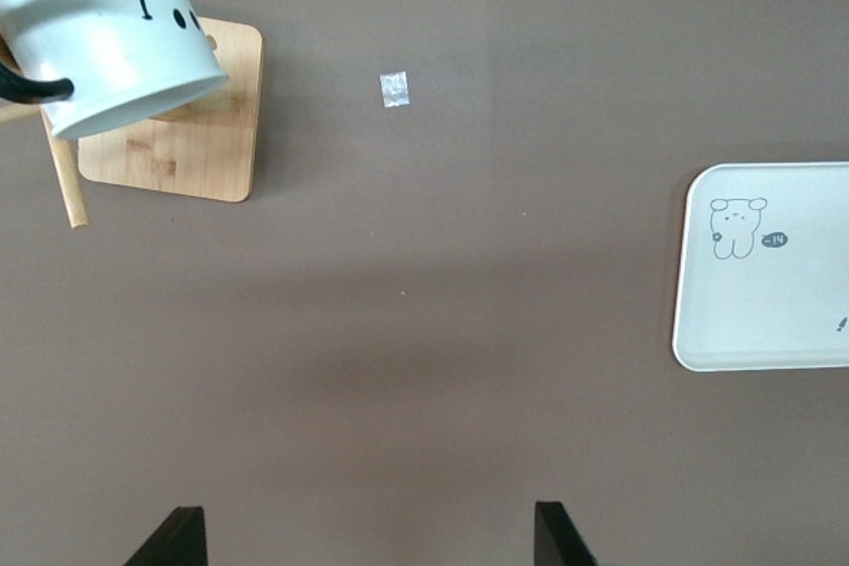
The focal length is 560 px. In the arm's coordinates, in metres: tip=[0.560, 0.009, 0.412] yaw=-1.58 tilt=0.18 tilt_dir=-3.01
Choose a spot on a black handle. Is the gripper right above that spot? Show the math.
Black handle: at (9, 87)
Where the gripper would land: (387, 259)
Offset right in the picture: about -0.153 m
Offset up in the picture: about 0.134 m
Picture right, in the arm's axes = (cos(yaw), sin(yaw)) = (cos(-1.58), sin(-1.58)) = (-0.009, -1.000)
Picture up, in the arm's axes = (-sin(yaw), cos(yaw)) = (1.000, -0.009)
Move = offset right * picture right + offset up * picture up = -0.153 * (-0.009, -1.000) + 0.134 * (1.000, -0.009) = (0.135, 0.152) m
Target = tip + move = (0.560, 0.009) + (0.135, 0.152) = (0.695, 0.161) m
Length of the move = sqrt(0.135^2 + 0.152^2) = 0.203 m
Lined up (within 0.02 m)? 0.203 >= 0.02, so no
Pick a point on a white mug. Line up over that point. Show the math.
White mug: at (102, 26)
Where the gripper would land: (387, 259)
Offset right in the picture: about -0.121 m
Offset up in the picture: about 0.162 m
Picture right, in the arm's axes = (cos(yaw), sin(yaw)) = (cos(-1.58), sin(-1.58)) = (-0.009, -1.000)
Picture up, in the arm's axes = (-sin(yaw), cos(yaw)) = (1.000, -0.009)
Move = offset right * picture right + offset up * picture up = -0.121 * (-0.009, -1.000) + 0.162 * (1.000, -0.009) = (0.163, 0.120) m
Target = tip + move = (0.560, 0.009) + (0.163, 0.120) = (0.723, 0.129) m
Length of the move = sqrt(0.163^2 + 0.120^2) = 0.202 m
Already lined up (within 0.02 m)? 0.202 >= 0.02, so no
